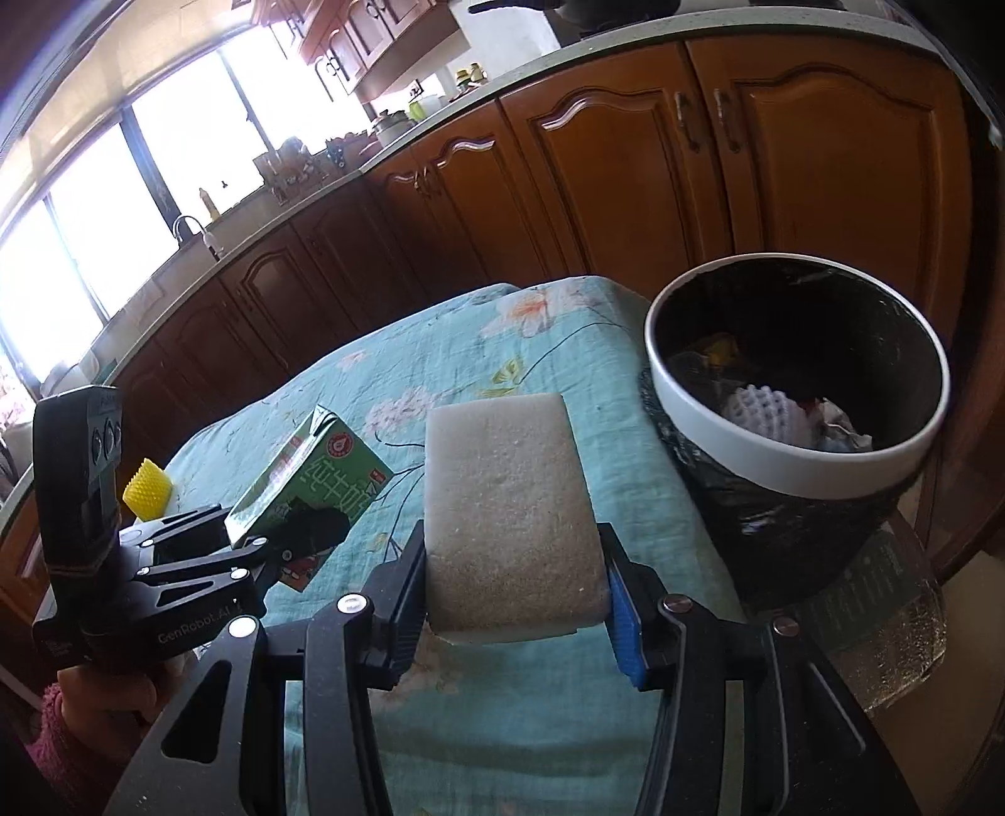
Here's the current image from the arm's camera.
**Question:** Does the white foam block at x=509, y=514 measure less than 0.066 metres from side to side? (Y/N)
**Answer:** Y

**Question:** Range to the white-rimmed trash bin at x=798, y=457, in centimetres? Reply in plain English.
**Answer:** The depth of the white-rimmed trash bin at x=798, y=457 is 12 centimetres.

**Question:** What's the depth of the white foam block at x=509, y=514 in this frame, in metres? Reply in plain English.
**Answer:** The distance from the camera to the white foam block at x=509, y=514 is 0.11 metres.

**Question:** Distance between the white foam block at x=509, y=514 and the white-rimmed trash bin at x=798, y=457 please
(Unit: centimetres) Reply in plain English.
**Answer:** The estimated distance from the white-rimmed trash bin at x=798, y=457 to the white foam block at x=509, y=514 is 12 centimetres.

